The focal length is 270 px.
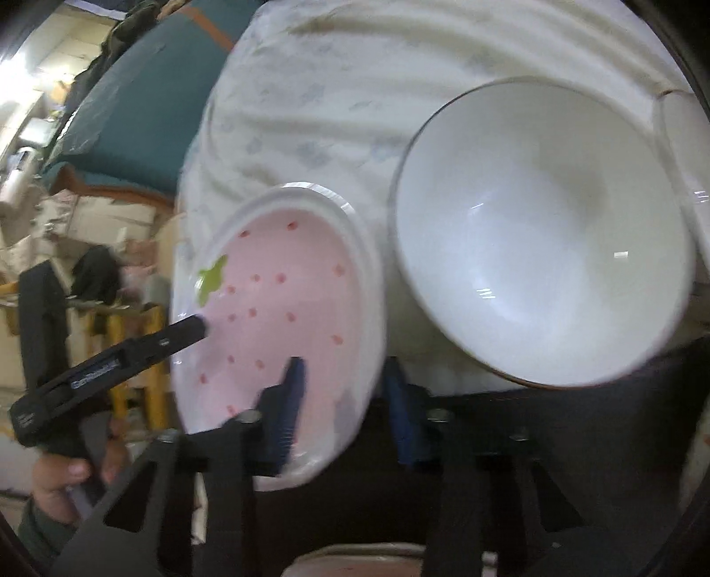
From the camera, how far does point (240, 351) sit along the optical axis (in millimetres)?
193

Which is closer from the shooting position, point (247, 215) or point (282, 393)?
point (282, 393)

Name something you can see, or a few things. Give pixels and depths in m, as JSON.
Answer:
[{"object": "white bowl", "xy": [542, 240], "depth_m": 0.102}]

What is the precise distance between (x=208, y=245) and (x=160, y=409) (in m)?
1.339

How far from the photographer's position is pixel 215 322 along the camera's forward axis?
212mm

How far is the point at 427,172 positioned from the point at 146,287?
1732mm

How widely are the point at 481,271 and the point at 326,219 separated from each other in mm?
89

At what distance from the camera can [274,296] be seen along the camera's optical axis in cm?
18.3

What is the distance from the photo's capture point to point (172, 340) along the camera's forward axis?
0.156 meters

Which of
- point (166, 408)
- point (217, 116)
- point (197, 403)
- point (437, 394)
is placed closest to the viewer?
point (437, 394)

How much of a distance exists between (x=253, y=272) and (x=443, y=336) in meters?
0.143

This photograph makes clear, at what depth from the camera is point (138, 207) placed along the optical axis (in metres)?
1.748

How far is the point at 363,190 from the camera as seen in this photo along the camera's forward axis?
15.8cm

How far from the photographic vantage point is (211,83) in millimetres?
344

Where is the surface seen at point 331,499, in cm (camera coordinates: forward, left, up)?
(13.6, 0.8, -12.7)

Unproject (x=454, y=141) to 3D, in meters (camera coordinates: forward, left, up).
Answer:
(0.090, -0.044, 0.062)

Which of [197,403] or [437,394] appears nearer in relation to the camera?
[437,394]

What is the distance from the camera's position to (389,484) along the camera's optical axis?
0.120 m
